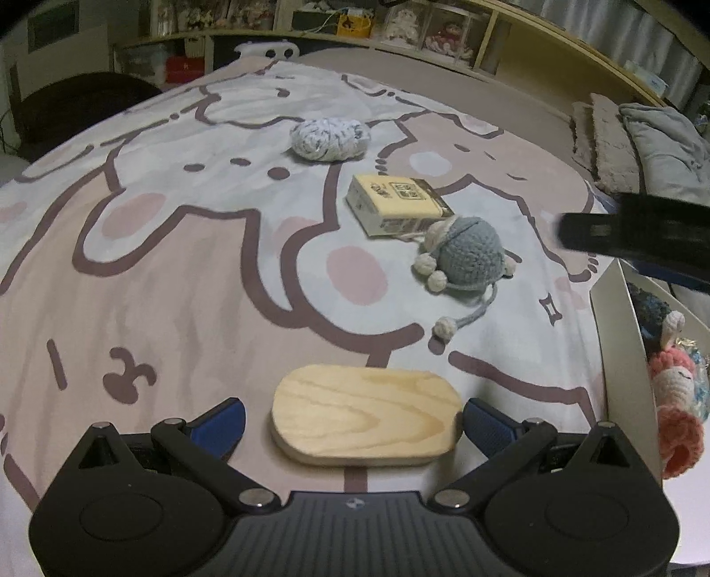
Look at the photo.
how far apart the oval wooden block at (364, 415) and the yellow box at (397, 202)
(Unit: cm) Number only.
15.9

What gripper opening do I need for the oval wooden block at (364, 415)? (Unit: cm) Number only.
4.2

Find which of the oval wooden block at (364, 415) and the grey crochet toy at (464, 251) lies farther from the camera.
grey crochet toy

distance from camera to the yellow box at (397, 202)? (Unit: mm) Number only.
225

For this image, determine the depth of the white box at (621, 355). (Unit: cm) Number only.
18.6

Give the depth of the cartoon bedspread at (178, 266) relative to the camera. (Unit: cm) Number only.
17.7

